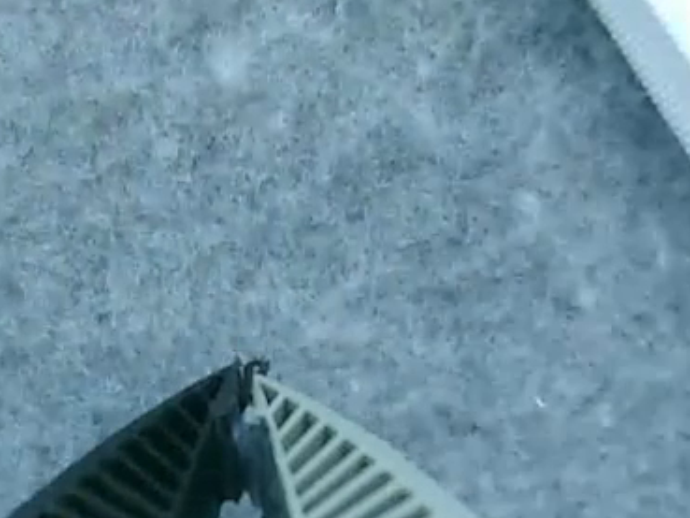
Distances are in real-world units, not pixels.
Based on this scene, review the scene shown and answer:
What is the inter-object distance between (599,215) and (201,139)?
66mm

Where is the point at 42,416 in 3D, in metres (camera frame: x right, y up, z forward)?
(-0.051, -0.027, 0.139)

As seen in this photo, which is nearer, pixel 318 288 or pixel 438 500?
pixel 438 500

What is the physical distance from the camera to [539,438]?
13.4 centimetres

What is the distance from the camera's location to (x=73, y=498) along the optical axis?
0.321 ft

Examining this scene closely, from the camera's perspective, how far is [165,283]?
0.141 meters

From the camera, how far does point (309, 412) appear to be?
115 mm

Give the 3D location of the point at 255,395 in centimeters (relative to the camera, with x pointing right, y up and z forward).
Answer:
(-1.3, -2.0, 12.2)

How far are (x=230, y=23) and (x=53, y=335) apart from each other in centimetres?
6.2

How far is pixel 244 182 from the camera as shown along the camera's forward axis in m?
0.143

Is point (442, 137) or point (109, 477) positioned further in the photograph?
point (442, 137)

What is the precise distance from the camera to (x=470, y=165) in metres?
0.141

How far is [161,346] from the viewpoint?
0.139 meters

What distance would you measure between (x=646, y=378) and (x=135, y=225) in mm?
86

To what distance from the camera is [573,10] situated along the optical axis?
0.144 meters

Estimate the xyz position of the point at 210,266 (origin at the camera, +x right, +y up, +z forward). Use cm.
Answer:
(-2.3, -0.1, 14.1)

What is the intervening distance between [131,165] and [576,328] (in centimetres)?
7.8

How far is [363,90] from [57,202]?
57 mm

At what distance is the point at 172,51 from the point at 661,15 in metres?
0.078

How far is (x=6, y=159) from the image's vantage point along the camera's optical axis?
0.480 feet
